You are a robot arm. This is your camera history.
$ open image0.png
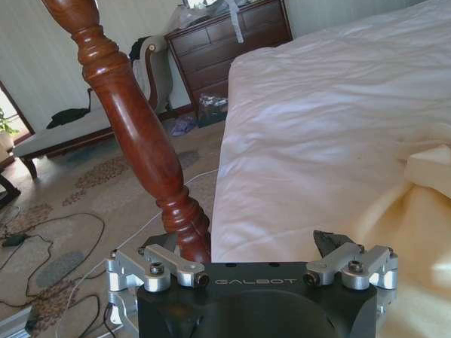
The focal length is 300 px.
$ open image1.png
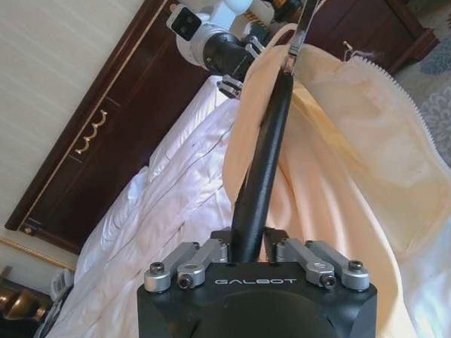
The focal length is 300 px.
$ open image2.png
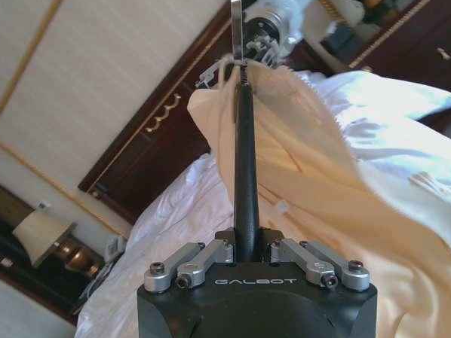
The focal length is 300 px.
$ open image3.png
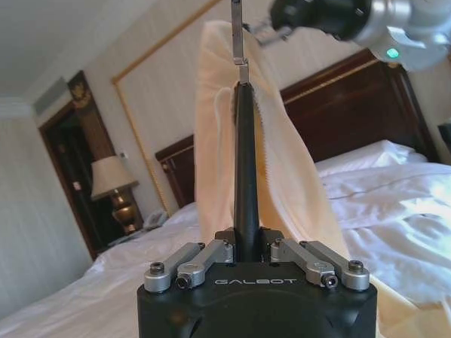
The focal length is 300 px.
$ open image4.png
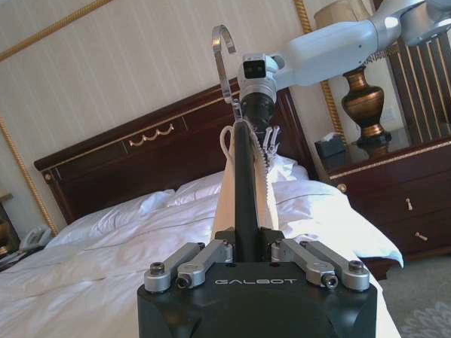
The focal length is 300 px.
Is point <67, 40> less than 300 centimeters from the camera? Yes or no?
yes

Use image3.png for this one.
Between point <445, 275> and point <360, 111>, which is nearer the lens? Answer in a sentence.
The nearer to the camera, of point <360, 111> and point <445, 275>, is point <445, 275>.

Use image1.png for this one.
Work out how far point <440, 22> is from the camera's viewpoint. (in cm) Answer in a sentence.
Measured from the camera, point <440, 22> is 149 centimeters away.

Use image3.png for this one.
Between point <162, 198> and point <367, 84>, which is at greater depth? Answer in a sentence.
From the camera's viewpoint, the farther of point <162, 198> and point <367, 84> is point <162, 198>.

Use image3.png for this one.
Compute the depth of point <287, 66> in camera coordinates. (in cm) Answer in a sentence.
Seen from the camera, point <287, 66> lies at a depth of 194 centimeters.

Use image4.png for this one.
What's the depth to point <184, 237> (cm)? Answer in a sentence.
Point <184, 237> is at a depth of 103 centimeters.

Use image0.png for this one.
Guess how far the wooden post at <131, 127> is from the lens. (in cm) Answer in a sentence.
The distance between the camera and the wooden post at <131, 127> comes out to 56 centimeters.

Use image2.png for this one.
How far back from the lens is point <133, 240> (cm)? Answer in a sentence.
The distance between the lens and point <133, 240> is 199 centimeters.

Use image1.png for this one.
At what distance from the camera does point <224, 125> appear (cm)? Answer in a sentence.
Along the camera's viewing axis, point <224, 125> is 108 centimeters out.

